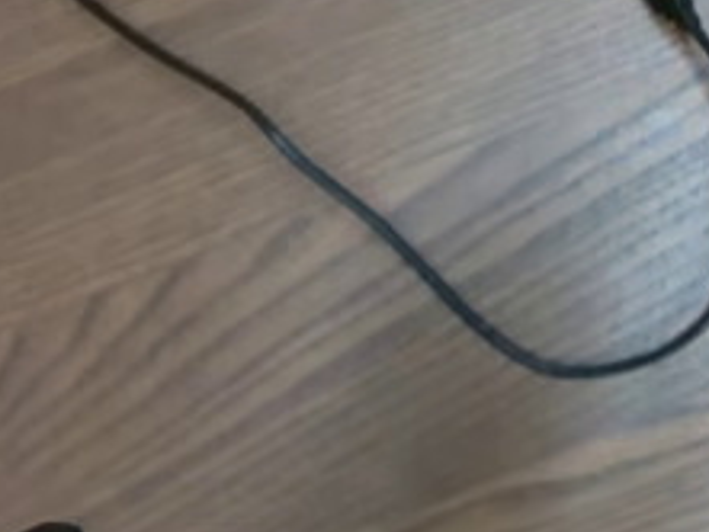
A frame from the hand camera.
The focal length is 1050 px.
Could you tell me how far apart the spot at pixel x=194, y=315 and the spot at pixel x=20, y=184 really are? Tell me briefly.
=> I get 9 cm.
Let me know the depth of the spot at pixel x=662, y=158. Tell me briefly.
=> It's roughly 38 cm from the lens.
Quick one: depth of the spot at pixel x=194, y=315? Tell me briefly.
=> About 42 cm from the camera.
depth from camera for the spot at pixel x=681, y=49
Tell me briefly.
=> It's 38 cm away.
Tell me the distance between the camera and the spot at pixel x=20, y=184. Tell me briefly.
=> Estimated at 44 cm.
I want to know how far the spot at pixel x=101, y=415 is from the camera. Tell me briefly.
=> 43 cm from the camera.
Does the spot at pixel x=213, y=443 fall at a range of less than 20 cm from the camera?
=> no
